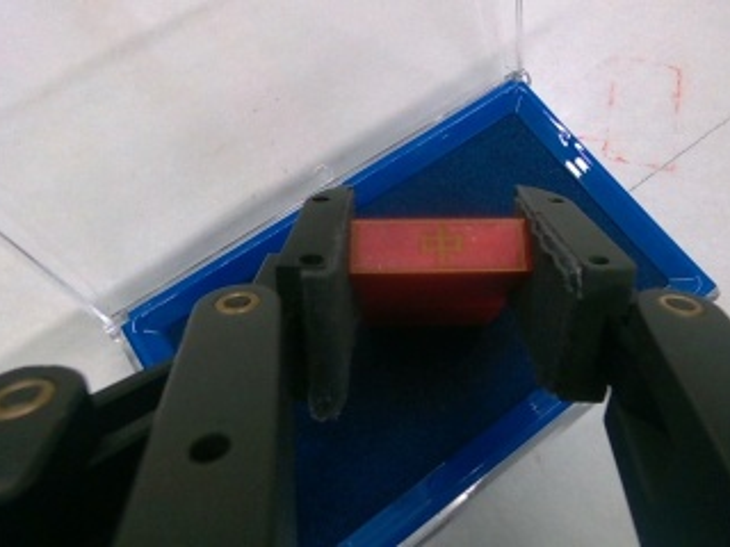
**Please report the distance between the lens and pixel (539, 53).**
Its depth is about 0.170 meters.

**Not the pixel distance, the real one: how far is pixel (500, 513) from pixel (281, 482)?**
Roughly 0.091 meters.

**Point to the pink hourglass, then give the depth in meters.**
I'd need a view that shows the pink hourglass, and this one doesn't.

